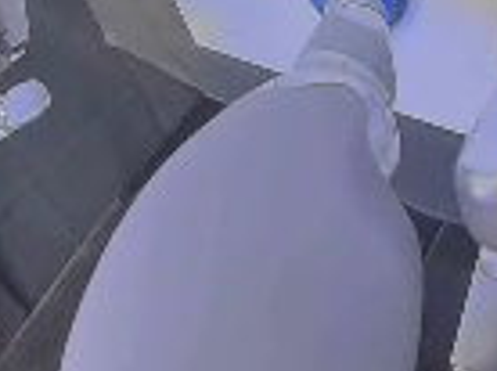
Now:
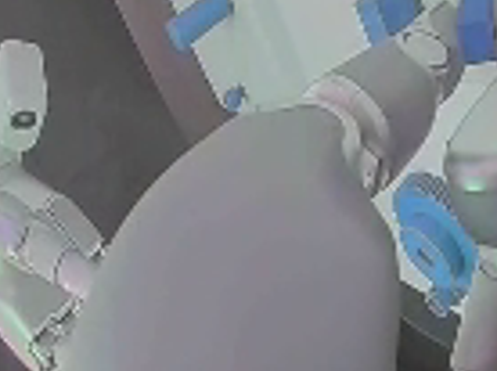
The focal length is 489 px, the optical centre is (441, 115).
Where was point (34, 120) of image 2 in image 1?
out of view
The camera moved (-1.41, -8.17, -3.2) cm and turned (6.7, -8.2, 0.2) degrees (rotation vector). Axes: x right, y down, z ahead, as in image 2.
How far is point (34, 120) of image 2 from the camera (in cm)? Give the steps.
In image 1: out of view, so can't triangulate
Depth ≈ 25.7 cm
